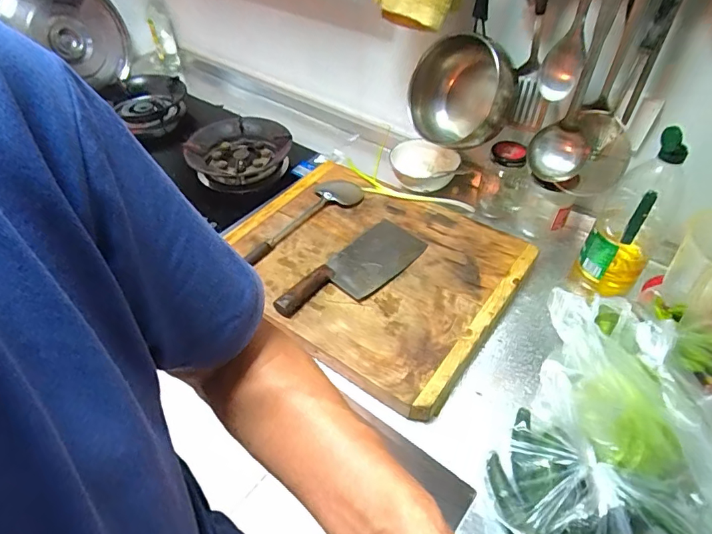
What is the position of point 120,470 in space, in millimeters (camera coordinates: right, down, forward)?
(-111, 96, 215)

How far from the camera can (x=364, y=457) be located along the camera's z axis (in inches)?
11.98

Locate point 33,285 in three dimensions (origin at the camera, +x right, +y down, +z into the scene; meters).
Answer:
(-0.135, 0.008, 0.190)

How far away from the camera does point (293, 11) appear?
3.543 feet

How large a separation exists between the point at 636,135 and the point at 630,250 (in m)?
0.18

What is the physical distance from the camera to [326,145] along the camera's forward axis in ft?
3.88

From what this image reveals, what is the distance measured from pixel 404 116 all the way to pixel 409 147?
71 mm

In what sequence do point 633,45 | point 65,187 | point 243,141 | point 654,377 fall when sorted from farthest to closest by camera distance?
1. point 243,141
2. point 633,45
3. point 654,377
4. point 65,187

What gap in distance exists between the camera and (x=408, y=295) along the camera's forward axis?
0.77 metres

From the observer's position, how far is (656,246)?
79.6 cm

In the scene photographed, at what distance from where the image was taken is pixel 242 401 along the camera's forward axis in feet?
1.14

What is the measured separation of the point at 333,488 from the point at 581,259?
68.7cm

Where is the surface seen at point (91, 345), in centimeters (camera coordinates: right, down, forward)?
(-12.3, 3.6, 21.1)

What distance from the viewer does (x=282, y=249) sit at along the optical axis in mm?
854

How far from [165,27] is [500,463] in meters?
1.47

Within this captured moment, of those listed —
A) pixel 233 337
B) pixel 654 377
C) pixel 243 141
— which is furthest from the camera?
pixel 243 141

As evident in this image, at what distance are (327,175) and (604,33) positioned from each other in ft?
1.87

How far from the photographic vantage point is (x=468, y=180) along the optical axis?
1044 mm

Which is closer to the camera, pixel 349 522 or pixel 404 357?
pixel 349 522

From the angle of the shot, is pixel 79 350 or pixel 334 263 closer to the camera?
pixel 79 350

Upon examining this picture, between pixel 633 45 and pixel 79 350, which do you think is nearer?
pixel 79 350

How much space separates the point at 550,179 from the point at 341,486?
0.67 m

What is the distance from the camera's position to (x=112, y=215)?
23.2 centimetres
